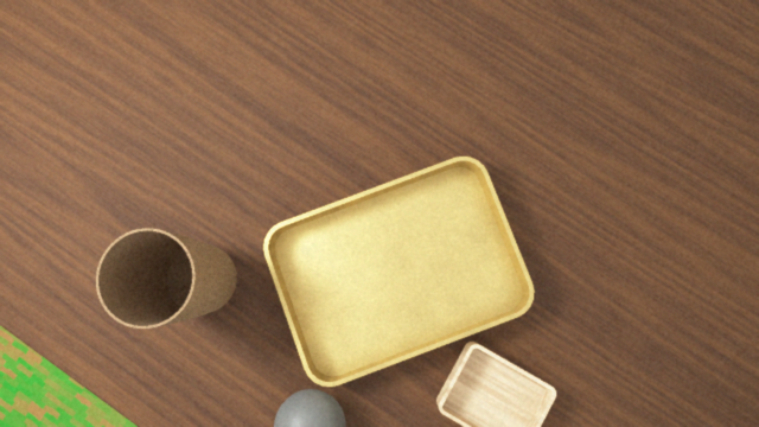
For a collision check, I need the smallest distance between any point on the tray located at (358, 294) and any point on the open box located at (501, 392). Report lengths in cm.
about 0.8cm
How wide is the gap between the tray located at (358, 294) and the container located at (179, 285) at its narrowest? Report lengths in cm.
about 2.8cm
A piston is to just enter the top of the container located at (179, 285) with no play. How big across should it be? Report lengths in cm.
about 5.6cm
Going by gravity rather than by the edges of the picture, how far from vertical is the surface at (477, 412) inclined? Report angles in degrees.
about 90°
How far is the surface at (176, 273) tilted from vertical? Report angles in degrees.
about 90°
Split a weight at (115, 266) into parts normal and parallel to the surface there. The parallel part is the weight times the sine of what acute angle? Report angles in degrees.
about 89°
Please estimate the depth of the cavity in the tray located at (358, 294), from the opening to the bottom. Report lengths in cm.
about 2.4cm
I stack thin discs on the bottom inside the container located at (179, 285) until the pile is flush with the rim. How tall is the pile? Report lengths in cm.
about 9.6cm
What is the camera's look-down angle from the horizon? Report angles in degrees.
about 83°
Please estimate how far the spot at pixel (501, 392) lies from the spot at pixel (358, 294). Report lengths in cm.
about 12.7cm
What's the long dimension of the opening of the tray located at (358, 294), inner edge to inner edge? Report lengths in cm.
about 16.6cm
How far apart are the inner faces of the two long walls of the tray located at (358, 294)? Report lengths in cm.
about 11.6cm
